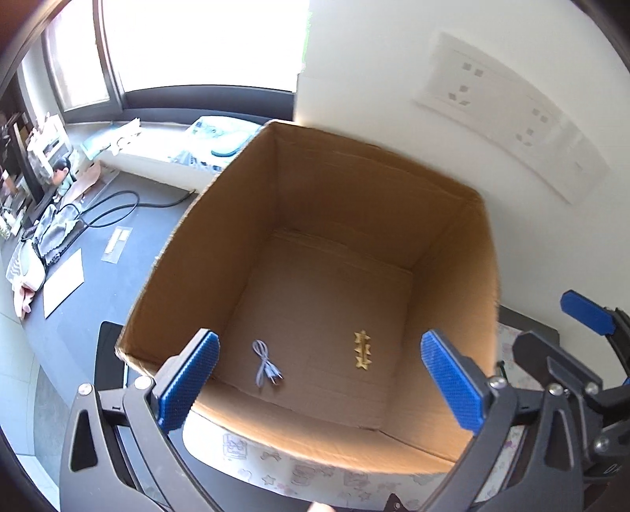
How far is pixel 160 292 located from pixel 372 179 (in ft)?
0.862

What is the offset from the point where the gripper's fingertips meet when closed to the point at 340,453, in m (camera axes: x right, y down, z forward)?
(0.016, 0.109, 0.010)

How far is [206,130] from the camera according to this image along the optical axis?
38.8 cm

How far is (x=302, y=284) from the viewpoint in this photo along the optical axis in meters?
0.376

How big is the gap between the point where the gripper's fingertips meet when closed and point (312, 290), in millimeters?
243

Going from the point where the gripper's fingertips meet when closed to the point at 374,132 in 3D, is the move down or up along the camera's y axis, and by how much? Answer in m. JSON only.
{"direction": "up", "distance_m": 0.178}

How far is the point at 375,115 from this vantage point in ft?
0.717

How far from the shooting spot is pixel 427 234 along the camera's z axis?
0.328 meters

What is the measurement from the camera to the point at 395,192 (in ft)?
0.951

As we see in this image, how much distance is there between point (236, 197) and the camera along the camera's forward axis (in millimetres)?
248

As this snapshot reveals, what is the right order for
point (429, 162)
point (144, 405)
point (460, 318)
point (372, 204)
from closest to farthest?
point (144, 405)
point (460, 318)
point (429, 162)
point (372, 204)

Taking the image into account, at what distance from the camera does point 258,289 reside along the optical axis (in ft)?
1.193

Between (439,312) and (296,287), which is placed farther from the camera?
(296,287)

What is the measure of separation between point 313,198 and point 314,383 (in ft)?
0.868

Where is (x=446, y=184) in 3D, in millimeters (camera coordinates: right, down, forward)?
(151, -92, 249)

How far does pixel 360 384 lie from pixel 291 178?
30.9 cm

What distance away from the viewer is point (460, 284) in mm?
232

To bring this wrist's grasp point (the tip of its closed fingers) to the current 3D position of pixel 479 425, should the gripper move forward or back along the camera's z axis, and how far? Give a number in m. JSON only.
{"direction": "back", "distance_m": 0.077}

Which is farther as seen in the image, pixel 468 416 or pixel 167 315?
pixel 167 315

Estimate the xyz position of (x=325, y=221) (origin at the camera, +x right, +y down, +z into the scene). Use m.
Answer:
(0.009, -0.065, 0.382)

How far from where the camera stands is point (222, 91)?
1.296 feet

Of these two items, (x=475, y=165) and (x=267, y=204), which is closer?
(x=475, y=165)

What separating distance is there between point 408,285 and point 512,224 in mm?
203

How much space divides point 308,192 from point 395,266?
0.645 ft

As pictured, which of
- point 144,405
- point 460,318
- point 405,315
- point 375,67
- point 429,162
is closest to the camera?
point 144,405

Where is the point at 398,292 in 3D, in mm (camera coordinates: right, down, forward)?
(132, 51, 388)

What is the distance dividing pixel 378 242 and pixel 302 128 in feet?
0.694
